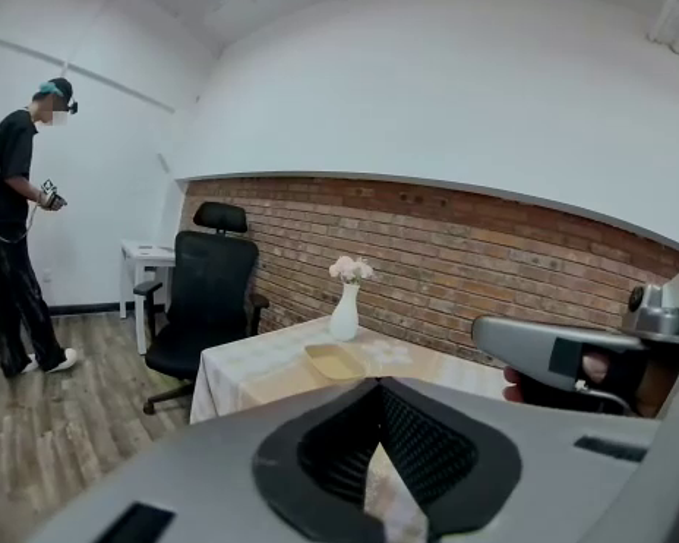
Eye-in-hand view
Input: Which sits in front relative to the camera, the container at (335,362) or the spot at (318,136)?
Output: container at (335,362)
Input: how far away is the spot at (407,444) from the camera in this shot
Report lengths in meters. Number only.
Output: 0.078
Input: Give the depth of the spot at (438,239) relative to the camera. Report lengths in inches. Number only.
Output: 36.8
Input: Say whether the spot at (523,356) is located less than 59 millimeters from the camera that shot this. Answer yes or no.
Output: no
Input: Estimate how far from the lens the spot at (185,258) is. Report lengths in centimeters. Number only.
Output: 127.1
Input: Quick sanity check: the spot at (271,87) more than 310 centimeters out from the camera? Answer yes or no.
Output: no
